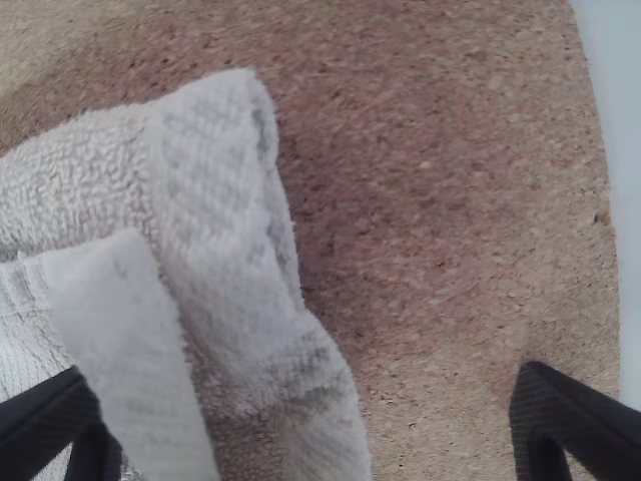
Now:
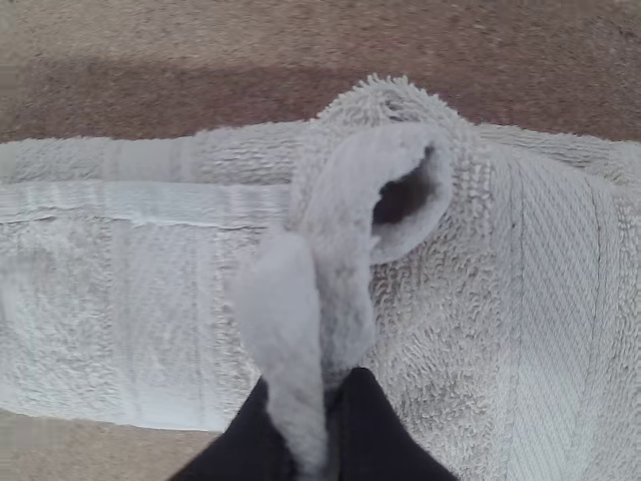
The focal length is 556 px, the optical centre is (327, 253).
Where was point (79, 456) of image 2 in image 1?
out of view
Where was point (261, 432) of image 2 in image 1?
on the gripper
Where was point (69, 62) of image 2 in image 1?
out of view
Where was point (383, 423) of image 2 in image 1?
on the gripper
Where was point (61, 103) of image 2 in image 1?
out of view
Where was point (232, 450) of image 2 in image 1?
on the gripper
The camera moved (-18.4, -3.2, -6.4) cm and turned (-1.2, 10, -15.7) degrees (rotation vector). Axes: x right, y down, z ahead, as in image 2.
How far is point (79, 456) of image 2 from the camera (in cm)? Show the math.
Same point in image 1: out of view, so can't triangulate
Depth by eye: about 17.2 cm
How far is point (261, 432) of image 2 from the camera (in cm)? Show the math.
Same point in image 1: it moves with the camera, so can't triangulate
Depth by eye: about 6.4 cm
